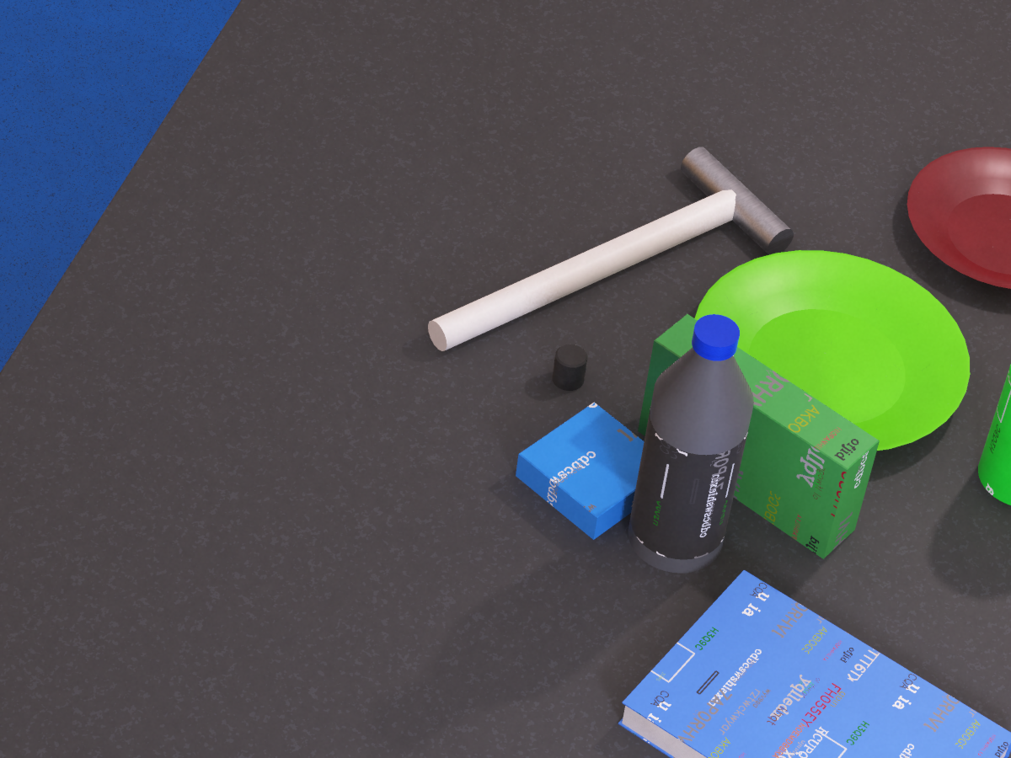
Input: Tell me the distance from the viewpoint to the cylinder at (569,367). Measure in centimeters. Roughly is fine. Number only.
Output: 200
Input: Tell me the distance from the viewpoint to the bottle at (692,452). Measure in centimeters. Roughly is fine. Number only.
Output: 181
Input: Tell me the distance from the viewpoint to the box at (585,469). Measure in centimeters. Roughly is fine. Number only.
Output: 193
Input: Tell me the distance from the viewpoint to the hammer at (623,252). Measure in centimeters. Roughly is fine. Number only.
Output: 209
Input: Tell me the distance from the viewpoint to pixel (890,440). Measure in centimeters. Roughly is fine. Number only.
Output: 198
